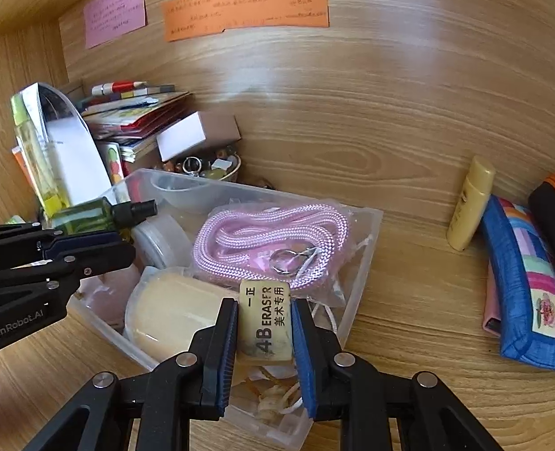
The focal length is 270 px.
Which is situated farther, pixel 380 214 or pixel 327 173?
pixel 327 173

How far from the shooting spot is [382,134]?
0.904 feet

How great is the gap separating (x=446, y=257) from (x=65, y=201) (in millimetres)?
535

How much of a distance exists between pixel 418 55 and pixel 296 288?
0.252 metres

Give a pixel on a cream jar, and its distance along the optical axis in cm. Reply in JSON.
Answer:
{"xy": [173, 314], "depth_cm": 13.1}

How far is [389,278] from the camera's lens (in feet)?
0.792

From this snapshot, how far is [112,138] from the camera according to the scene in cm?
27.1

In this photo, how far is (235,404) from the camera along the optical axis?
153 millimetres

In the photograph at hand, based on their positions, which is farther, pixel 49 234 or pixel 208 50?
pixel 208 50

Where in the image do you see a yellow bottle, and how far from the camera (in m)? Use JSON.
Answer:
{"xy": [468, 207], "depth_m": 0.232}

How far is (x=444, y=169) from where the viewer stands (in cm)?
26.6

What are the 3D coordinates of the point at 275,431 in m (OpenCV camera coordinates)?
(0.001, 0.077, 0.082)

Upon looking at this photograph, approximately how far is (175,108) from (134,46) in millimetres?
137

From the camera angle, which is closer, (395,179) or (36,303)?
(36,303)

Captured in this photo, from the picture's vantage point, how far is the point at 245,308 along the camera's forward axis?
11.8 cm

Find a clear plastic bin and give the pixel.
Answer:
(364, 252)

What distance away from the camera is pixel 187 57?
0.291 metres

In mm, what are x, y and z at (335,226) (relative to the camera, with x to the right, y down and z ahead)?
(36, 1, 166)

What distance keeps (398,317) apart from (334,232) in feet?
0.356

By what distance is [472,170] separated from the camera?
222mm

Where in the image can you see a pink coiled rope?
(271, 238)
